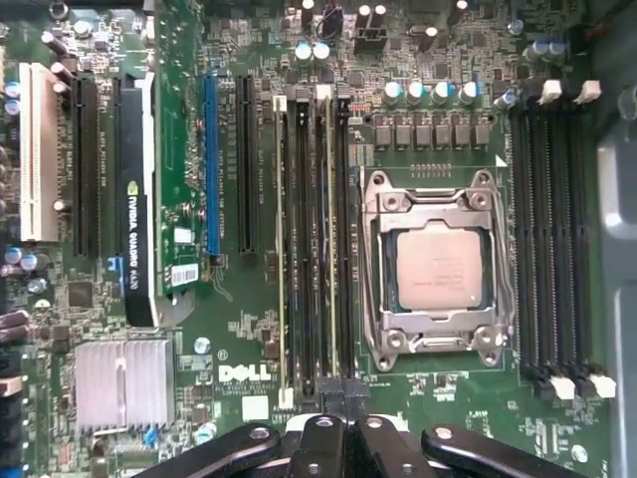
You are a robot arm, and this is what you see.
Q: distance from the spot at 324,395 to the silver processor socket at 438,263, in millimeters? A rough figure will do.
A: 92 millimetres.
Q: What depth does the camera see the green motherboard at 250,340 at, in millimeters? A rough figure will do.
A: 203 millimetres.
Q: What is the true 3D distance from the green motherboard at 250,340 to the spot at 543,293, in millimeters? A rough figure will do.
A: 155 millimetres.
